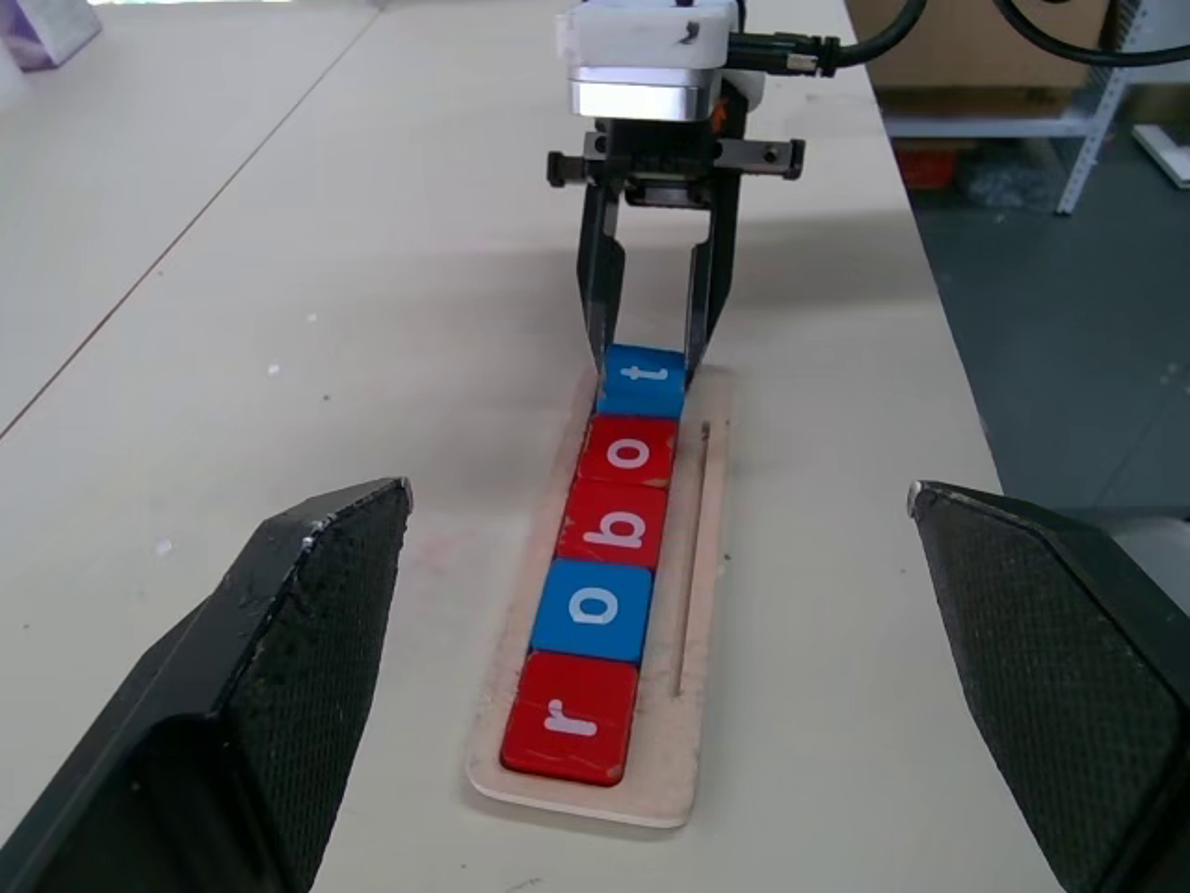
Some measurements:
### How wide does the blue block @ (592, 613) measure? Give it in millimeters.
31 millimeters

